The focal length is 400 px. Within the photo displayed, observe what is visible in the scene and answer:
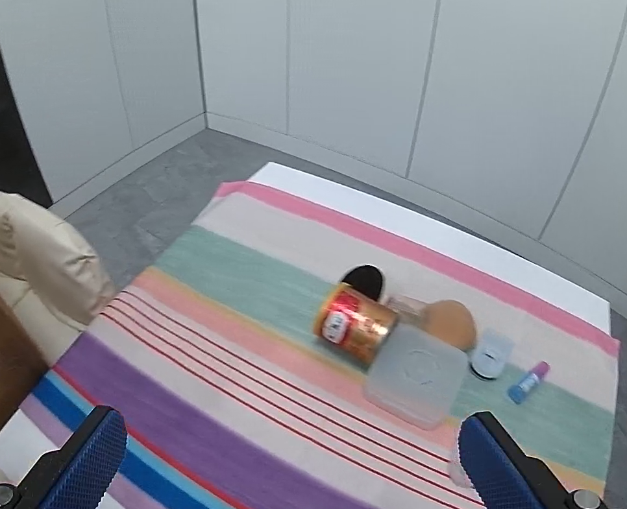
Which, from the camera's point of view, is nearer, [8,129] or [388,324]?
[388,324]

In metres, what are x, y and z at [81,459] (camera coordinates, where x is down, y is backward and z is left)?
(0.046, -0.072, 0.054)

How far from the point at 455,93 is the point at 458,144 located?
0.158 meters

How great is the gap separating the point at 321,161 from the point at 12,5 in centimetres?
116.1

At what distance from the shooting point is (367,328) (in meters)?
0.334

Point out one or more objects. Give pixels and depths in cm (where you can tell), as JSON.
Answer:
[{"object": "small blue tube", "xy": [529, 382], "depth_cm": 33.5}, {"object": "striped tablecloth", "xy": [263, 447], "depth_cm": 30.1}, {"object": "clear plastic box", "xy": [415, 382]}]

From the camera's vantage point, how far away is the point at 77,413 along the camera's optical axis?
301mm

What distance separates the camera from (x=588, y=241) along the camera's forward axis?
0.988 meters

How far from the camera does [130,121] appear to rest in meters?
1.281

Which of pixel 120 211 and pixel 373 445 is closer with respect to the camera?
pixel 373 445

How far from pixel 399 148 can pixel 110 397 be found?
1111mm

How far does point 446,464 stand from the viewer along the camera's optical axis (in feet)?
0.968

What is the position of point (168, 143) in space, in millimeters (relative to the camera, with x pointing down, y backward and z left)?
(-457, -1492, 573)

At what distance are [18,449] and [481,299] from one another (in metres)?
0.515

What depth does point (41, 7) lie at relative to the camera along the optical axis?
0.772m

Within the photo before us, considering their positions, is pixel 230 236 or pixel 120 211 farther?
pixel 120 211

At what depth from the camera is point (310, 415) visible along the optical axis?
32.4 centimetres

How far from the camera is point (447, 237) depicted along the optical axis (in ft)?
1.646
